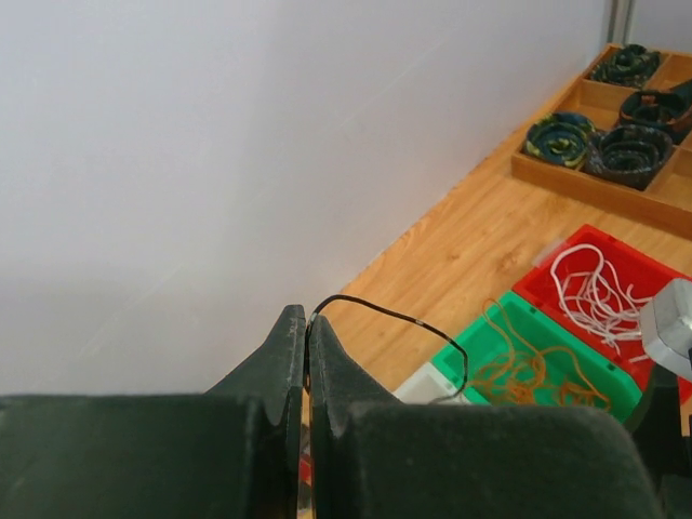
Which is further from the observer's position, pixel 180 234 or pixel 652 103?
pixel 652 103

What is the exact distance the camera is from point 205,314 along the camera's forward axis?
1.788ft

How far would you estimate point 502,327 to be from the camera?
1.749ft

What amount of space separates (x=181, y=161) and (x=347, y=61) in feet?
0.671

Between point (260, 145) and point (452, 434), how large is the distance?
18.49 inches

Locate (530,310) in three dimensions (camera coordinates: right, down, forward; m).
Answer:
(0.194, 0.055, 0.511)

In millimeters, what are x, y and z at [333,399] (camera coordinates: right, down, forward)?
(-2, 24, 79)

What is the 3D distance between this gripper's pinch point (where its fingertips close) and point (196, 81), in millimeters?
328

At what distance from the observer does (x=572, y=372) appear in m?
0.494

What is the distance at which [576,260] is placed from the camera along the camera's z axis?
0.551 meters

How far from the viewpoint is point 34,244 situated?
1.235 ft

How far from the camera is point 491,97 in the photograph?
27.00 inches

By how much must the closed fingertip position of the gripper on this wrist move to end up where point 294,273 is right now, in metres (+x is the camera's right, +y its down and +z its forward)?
(-0.056, -0.002, 0.459)

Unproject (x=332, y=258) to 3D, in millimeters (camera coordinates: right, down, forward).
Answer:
(-20, -1, 643)

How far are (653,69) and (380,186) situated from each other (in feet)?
1.394

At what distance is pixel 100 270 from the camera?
0.428 meters

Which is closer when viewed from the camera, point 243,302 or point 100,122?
point 100,122

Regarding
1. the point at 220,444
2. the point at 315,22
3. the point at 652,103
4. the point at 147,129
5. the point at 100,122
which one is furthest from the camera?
the point at 652,103

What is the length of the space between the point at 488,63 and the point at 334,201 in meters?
0.284

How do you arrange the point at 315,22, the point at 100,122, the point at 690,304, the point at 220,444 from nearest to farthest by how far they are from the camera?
the point at 220,444 → the point at 690,304 → the point at 100,122 → the point at 315,22

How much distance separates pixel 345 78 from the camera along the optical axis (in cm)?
50.2

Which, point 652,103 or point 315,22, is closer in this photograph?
point 315,22

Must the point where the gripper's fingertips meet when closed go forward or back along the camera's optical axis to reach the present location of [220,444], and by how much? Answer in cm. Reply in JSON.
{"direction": "back", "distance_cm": 11.7}

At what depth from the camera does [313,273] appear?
0.632m

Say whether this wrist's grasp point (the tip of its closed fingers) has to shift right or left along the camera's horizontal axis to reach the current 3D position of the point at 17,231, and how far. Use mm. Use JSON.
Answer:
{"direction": "left", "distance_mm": 259}

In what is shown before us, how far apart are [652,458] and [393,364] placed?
0.360 metres

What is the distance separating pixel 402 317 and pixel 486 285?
0.116 metres
